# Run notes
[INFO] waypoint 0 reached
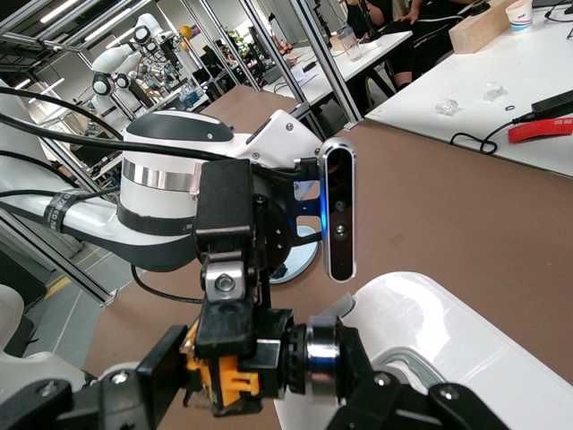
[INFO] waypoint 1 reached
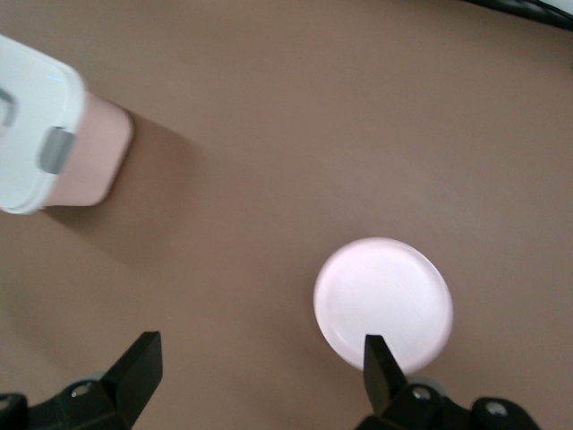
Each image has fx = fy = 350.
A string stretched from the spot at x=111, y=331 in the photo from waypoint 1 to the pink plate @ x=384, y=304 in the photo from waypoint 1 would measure 48.8 cm.
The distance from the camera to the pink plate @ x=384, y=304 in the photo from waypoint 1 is 49.4 cm.
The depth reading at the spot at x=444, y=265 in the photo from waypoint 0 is 61.4 cm.
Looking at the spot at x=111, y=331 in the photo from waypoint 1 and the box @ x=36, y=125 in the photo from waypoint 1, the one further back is the spot at x=111, y=331 in the photo from waypoint 1.
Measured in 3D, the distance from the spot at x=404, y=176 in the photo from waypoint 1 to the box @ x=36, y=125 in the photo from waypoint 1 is 56.8 cm.
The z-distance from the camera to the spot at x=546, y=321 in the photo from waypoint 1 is 44.1 cm.
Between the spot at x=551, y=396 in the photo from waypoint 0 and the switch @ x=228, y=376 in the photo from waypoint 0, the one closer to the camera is the switch @ x=228, y=376 in the photo from waypoint 0.
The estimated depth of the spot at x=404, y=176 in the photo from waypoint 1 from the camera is 50.3 cm.
